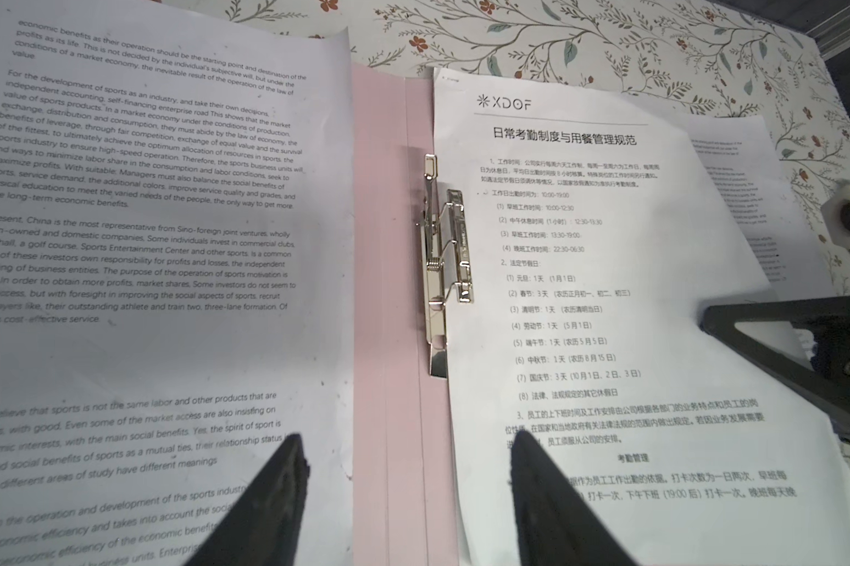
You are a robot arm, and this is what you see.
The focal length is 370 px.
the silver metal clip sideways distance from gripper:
Right 0.8 inches.
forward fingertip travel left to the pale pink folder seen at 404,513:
2.1 inches.
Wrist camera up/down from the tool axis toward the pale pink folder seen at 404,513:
Down.
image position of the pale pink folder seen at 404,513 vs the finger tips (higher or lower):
Lower.
